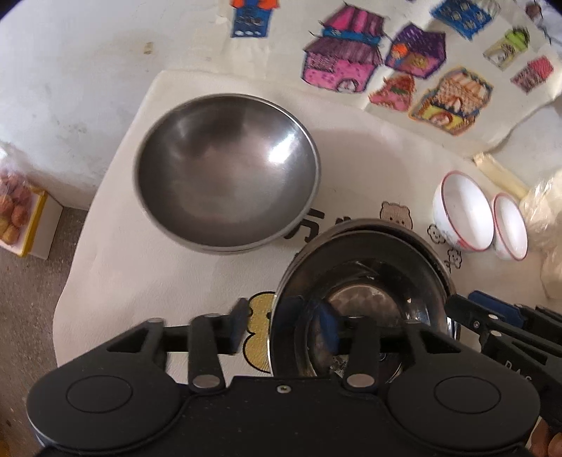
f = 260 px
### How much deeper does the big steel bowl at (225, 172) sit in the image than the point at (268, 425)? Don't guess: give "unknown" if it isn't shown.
The big steel bowl at (225, 172) is farther from the camera than the point at (268, 425) by 5.3 inches.

